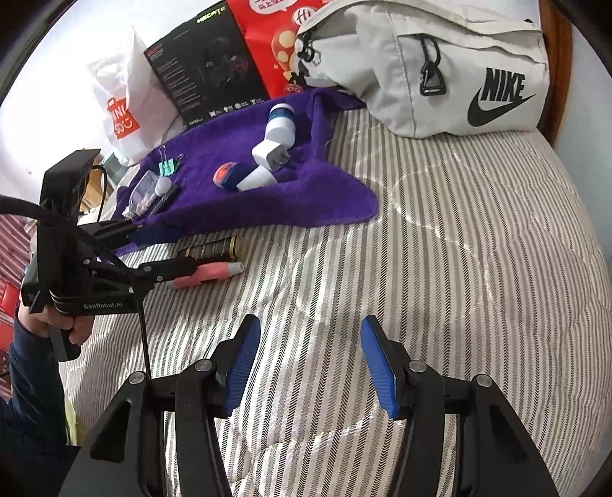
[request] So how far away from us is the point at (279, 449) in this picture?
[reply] About 119 mm.
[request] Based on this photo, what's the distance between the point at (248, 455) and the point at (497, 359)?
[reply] It's about 186 mm.
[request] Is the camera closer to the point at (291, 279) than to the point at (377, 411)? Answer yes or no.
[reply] No.
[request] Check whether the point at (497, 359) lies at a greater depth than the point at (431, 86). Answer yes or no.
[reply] No.
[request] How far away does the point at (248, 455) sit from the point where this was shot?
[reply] About 120 mm.
